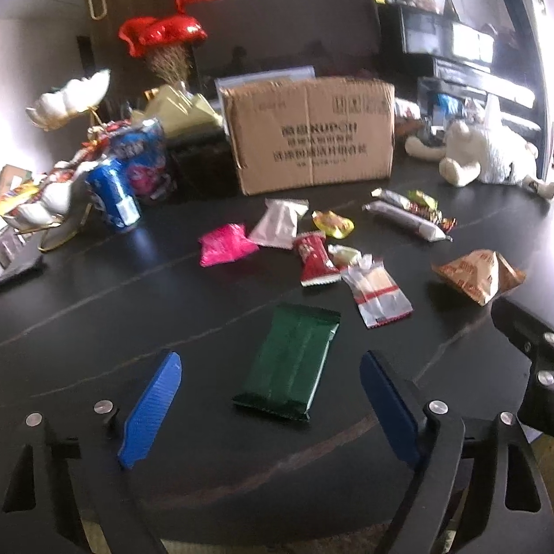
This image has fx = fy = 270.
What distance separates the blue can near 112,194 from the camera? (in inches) 13in
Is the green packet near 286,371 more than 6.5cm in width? no
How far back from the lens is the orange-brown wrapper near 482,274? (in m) 0.17m
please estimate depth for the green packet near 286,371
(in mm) 173mm
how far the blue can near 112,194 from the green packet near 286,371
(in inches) 13in
